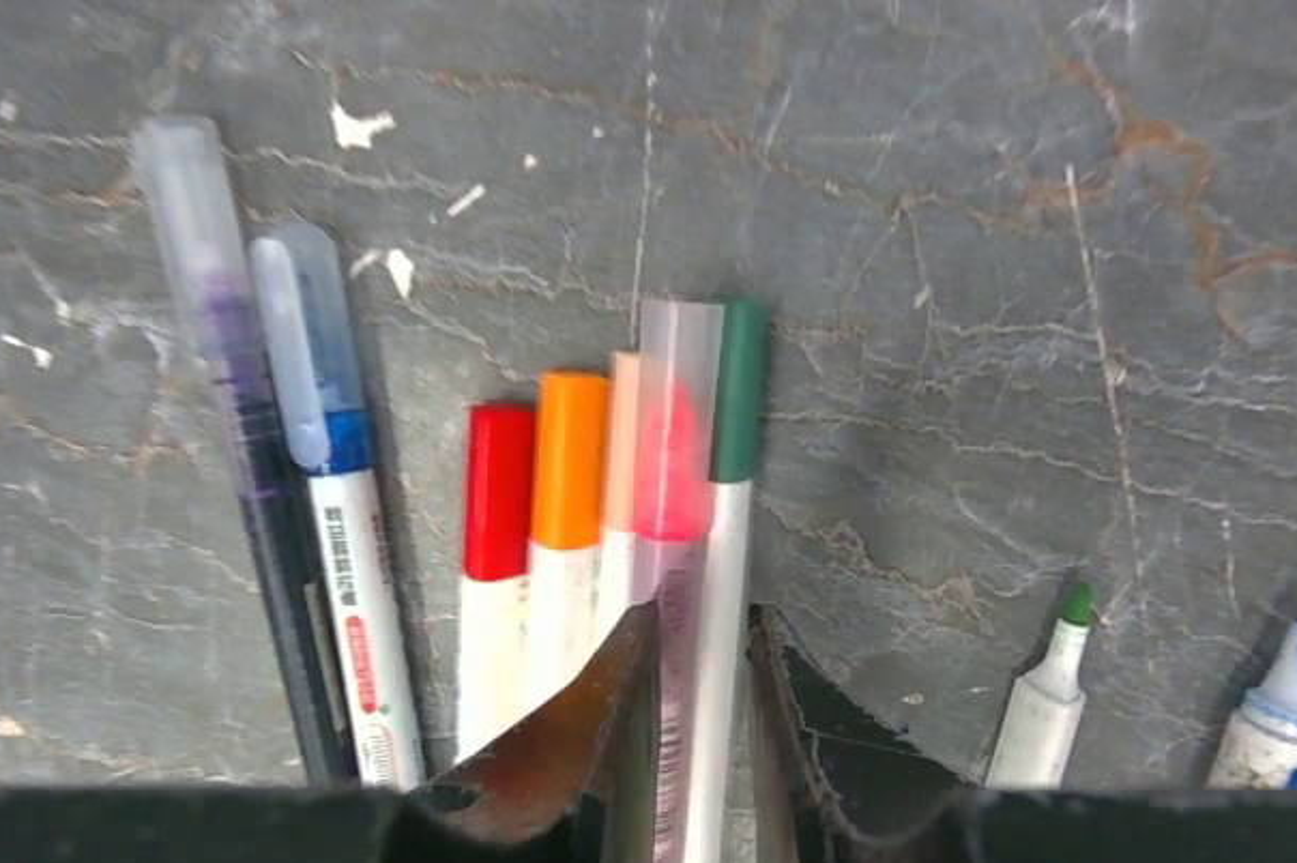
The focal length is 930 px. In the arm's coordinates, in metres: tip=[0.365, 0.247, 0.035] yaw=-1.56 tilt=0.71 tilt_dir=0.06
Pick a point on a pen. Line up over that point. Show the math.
Pen: at (179, 159)
Going straight down, the gripper lands at: (708, 605)
Gap right in the image ≈ -0.089 m
Gap up in the image ≈ 0.075 m
Image right, in the arm's axes = (cos(yaw), sin(yaw)) = (cos(-1.56), sin(-1.56)) = (0.011, -1.000)
Image up, in the arm's axes = (-sin(yaw), cos(yaw)) = (1.000, 0.011)
Move = gap right * image right + gap up * image up = -0.089 * (0.011, -1.000) + 0.075 * (1.000, 0.011) = (0.074, 0.090) m
New position = tip + move = (0.365, 0.247) + (0.074, 0.090) = (0.439, 0.337) m
Length of the move = sqrt(0.074^2 + 0.090^2) = 0.117 m
Lined up already (within 0.02 m)? 0.117 >= 0.02, so no
